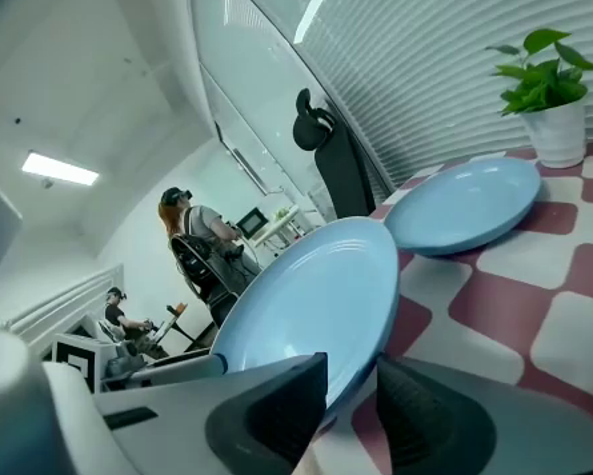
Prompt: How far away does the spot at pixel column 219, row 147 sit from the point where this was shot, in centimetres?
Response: about 344.3 centimetres

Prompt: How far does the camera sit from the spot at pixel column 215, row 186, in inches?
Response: about 138.2 inches

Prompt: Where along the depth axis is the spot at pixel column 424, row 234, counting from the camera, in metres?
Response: about 0.268 metres

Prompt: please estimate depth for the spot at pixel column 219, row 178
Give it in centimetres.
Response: about 351.0 centimetres

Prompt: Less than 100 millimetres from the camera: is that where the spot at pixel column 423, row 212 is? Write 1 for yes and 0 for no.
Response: 0

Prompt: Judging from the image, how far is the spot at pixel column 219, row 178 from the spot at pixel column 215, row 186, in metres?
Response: about 0.152 metres

